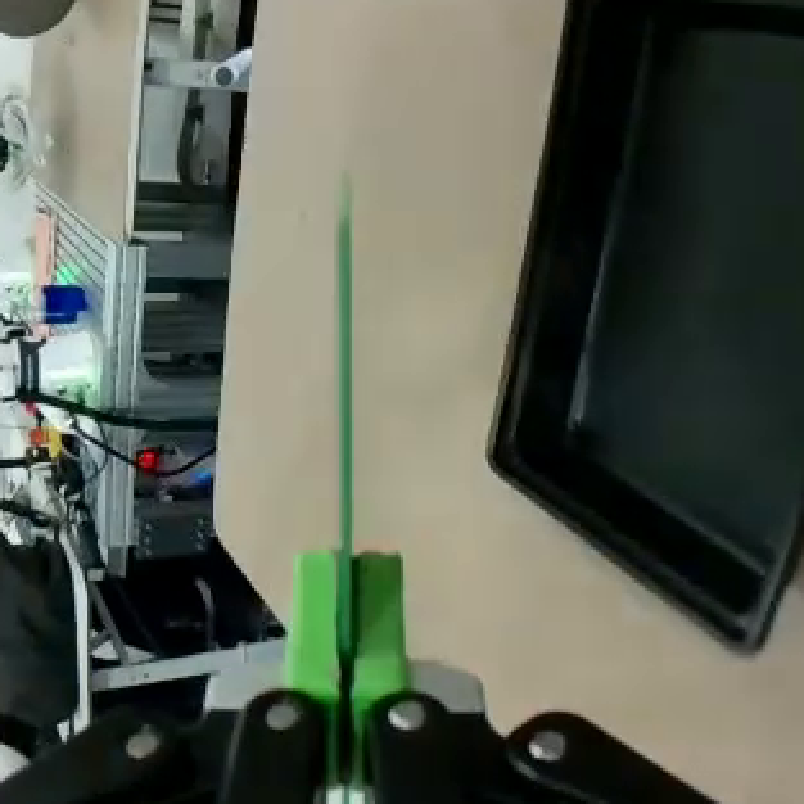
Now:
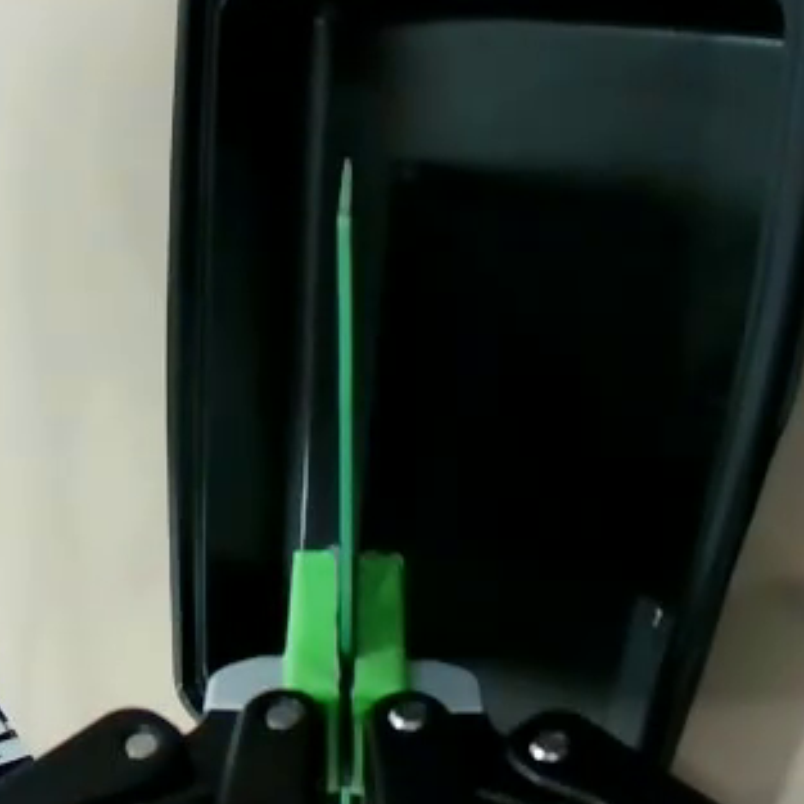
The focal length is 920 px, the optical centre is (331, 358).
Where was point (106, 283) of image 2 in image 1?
[444, 190]
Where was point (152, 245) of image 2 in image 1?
[492, 162]
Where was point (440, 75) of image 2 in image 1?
[720, 65]
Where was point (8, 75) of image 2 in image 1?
[358, 34]
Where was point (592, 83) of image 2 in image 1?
out of view
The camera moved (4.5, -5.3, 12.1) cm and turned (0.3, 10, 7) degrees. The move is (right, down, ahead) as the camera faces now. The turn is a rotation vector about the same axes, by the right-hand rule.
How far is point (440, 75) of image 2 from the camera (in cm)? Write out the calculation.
In image 1: (720, 65)
Lens distortion: too large to triangulate
Estimated depth ≈ 17.1 cm
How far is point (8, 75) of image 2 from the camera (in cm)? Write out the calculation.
In image 1: (358, 34)
Lens distortion: too large to triangulate
Estimated depth ≈ 36.5 cm
